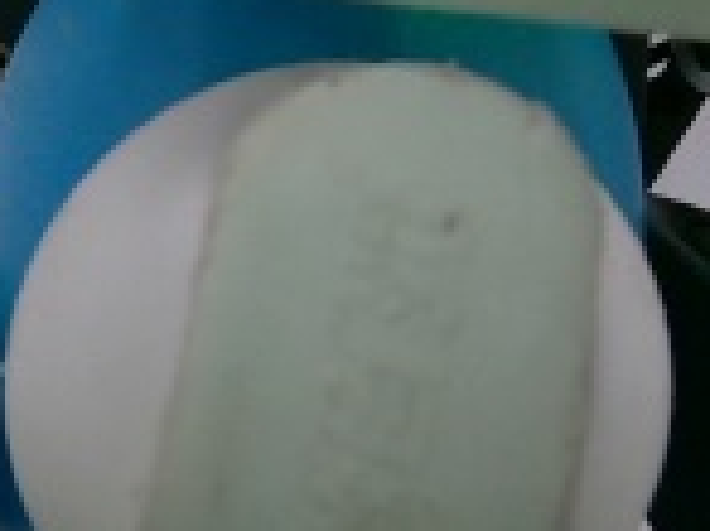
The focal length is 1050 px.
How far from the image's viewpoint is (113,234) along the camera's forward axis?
0.068m

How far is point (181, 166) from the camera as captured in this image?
67mm

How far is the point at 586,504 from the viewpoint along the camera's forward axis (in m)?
0.072

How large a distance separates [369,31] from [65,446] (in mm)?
37

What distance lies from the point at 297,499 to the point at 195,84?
3.1 centimetres

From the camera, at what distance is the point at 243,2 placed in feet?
0.252

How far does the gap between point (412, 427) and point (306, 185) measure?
16mm

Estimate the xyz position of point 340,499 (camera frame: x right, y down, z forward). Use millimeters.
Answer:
(-1, 15, 66)

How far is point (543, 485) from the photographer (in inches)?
2.70

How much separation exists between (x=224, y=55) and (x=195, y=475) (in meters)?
0.031

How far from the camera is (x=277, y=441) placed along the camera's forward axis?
6.5 cm

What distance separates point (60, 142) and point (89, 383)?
2.3 cm

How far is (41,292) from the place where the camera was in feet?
0.230

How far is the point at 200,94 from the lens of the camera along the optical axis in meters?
0.070

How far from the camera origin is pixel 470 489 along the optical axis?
0.067m

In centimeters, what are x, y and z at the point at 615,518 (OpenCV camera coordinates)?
(1.7, 1.7, 7.4)

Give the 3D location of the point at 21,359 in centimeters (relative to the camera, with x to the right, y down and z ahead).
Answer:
(-2.3, 0.7, 7.1)
